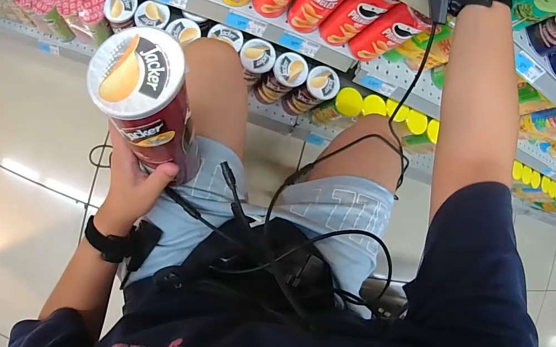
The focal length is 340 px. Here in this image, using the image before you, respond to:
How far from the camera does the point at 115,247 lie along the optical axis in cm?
38.2

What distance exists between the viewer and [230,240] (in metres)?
0.434

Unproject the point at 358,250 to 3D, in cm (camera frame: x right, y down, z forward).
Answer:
(12.9, 12.7, 53.7)

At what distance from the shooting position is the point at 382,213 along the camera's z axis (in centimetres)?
56.4

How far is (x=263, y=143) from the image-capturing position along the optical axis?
3.393 ft

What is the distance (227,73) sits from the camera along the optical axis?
496 mm

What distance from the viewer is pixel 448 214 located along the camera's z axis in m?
0.296

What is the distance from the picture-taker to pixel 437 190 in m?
0.323

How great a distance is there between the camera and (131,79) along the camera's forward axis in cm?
23.4

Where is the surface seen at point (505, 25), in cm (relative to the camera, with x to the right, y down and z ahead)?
(24.6, -15.4, 28.5)

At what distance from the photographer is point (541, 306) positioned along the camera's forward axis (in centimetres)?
166.1

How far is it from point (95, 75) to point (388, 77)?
611 millimetres

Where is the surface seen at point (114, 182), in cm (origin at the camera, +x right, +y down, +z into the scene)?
(-19.0, 1.4, 36.8)

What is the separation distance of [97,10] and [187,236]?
0.560m

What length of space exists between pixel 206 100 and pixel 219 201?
5.59 inches
